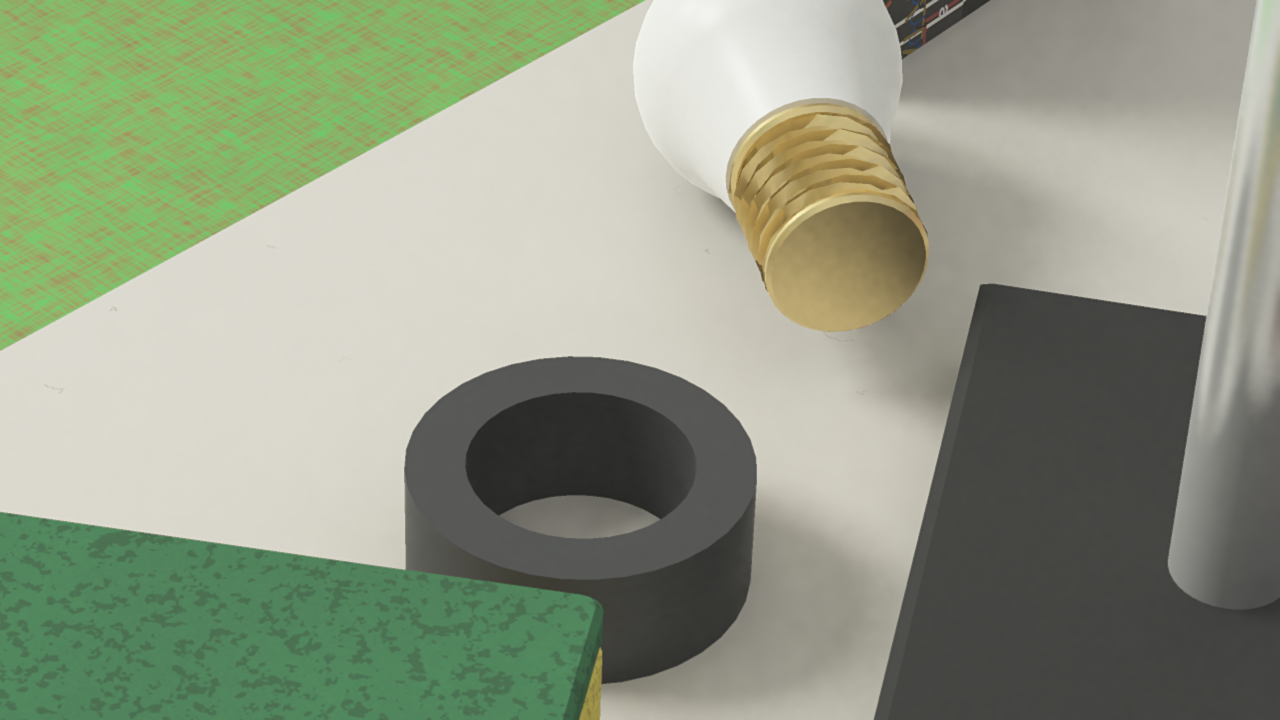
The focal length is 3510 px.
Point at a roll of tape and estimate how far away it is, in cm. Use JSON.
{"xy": [596, 453], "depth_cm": 50.4}
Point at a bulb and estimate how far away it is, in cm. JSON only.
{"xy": [791, 143], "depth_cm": 52.5}
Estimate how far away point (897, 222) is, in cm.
51.5
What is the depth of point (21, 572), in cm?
43.5
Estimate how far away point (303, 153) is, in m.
1.838
